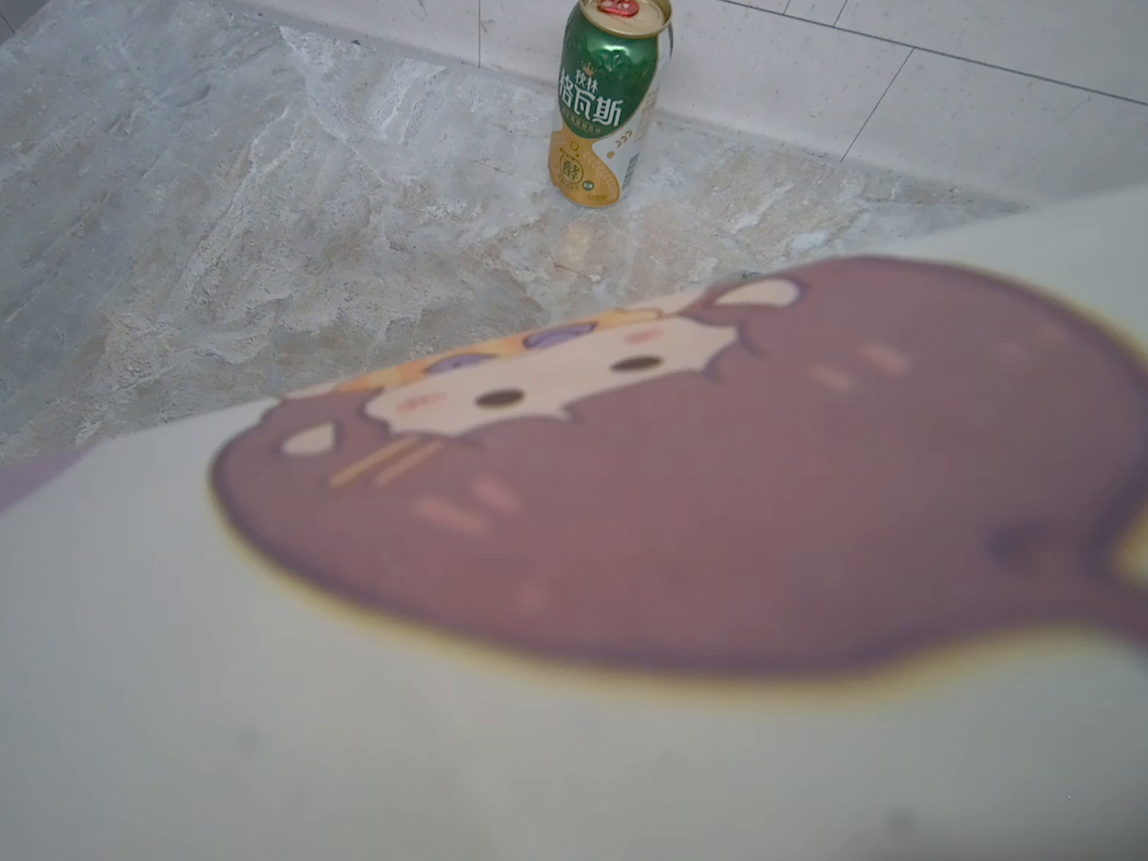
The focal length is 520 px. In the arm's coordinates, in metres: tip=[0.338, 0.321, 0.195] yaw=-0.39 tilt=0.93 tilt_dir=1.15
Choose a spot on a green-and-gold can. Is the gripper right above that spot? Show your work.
Green-and-gold can: pixel (616, 40)
Going straight down, the gripper lands at: (508, 720)
Gap right in the image ≈ 0.058 m
Gap up in the image ≈ 0.317 m
Image right, in the arm's axes = (cos(yaw), sin(yaw)) = (cos(-0.39), sin(-0.39)) = (0.925, -0.380)
Image up, in the arm's axes = (-sin(yaw), cos(yaw)) = (0.380, 0.925)
Move = gap right * image right + gap up * image up = 0.058 * (0.925, -0.380) + 0.317 * (0.380, 0.925) = (0.174, 0.271) m
New position = tip + move = (0.338, 0.321) + (0.174, 0.271) = (0.512, 0.592) m
Length of the move = sqrt(0.174^2 + 0.271^2) = 0.322 m
Lined up (within 0.02 m)? 0.322 >= 0.02, so no
